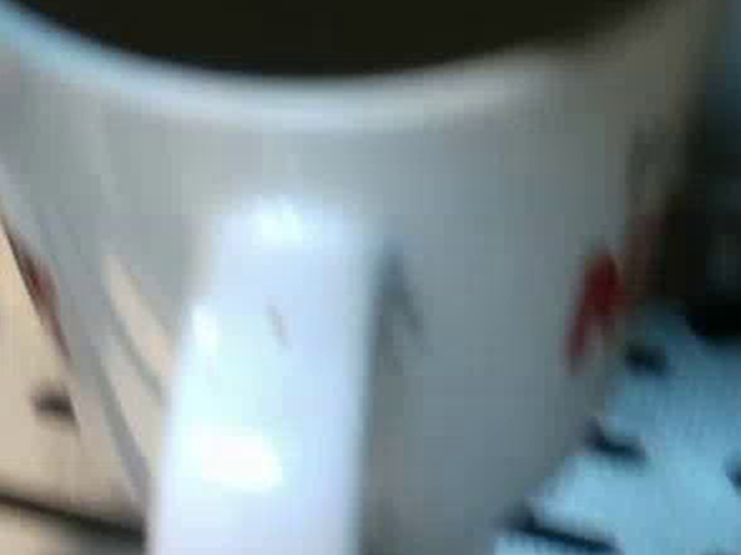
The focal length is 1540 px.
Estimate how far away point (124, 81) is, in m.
0.124
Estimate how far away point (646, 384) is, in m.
0.221
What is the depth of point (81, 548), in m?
0.203
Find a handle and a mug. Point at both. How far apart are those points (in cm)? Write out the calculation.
Handle: pixel (258, 490), depth: about 11.9 cm
Mug: pixel (336, 293), depth: about 12.8 cm
Offset in the image plane: about 1.6 cm
Depth offset = 12.8 - 11.9 = 0.9 cm
Distance = sqrt(offset in the image plane^2 + depth offset^2) = sqrt(1.6^2 + 0.9^2) = 1.8 cm
